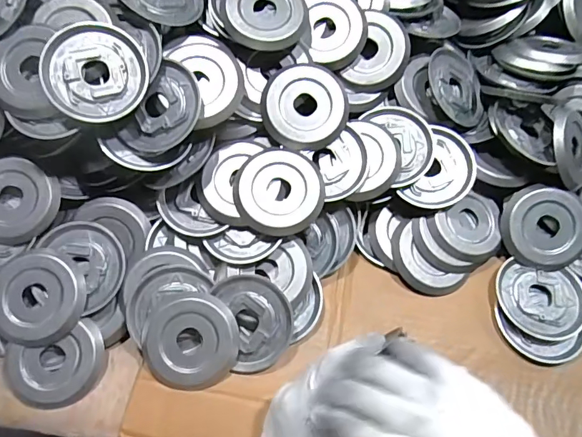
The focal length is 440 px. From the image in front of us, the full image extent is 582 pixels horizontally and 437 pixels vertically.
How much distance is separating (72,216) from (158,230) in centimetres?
8.5

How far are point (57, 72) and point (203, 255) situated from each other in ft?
0.676

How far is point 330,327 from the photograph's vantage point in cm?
42.9

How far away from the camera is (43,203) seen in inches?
16.68

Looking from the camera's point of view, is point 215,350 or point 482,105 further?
point 482,105

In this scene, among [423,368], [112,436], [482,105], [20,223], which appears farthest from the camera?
[482,105]

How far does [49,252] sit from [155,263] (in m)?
0.100

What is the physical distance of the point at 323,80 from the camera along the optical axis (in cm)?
43.6

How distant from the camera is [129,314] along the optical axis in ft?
1.320

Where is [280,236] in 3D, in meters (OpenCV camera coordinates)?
(-0.010, 0.016, 0.409)

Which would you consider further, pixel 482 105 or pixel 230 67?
pixel 482 105

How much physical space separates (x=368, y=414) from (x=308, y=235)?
0.190 m

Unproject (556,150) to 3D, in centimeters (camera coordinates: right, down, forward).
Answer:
(25.5, -6.5, 42.5)

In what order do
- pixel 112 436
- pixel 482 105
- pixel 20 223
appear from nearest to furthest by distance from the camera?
pixel 112 436 → pixel 20 223 → pixel 482 105

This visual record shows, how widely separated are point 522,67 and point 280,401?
17.09 inches

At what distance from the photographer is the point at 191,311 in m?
0.398

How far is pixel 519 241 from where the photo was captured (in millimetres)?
444

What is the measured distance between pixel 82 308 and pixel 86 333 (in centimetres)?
2.3

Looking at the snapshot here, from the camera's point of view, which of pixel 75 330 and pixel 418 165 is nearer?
pixel 75 330

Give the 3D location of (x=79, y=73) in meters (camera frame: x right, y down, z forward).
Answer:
(-0.183, -0.125, 0.383)

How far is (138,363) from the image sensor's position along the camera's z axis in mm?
411

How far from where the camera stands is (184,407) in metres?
0.391

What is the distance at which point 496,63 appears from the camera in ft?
1.650
